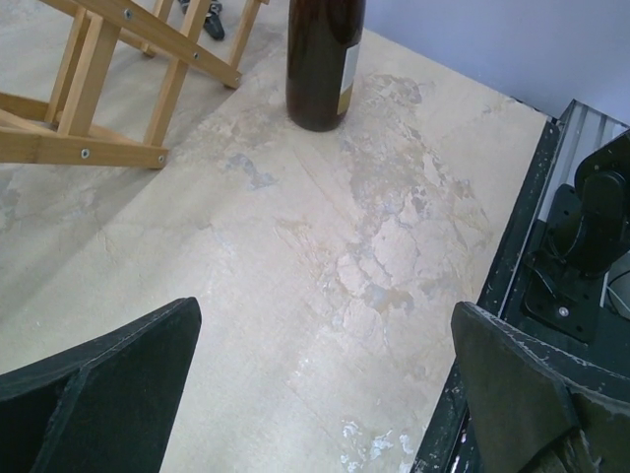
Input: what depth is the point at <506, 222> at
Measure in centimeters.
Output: Maybe 45.9 centimeters.
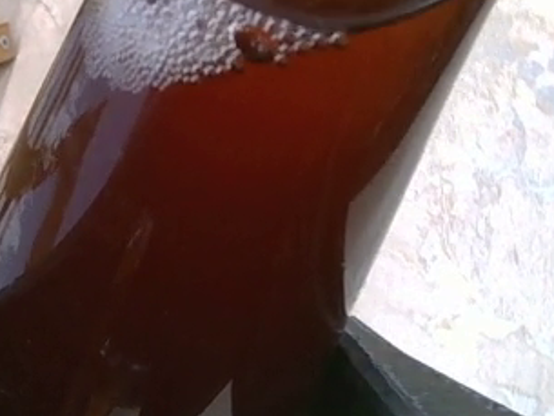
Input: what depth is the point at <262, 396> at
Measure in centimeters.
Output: Maybe 11.0 centimeters.
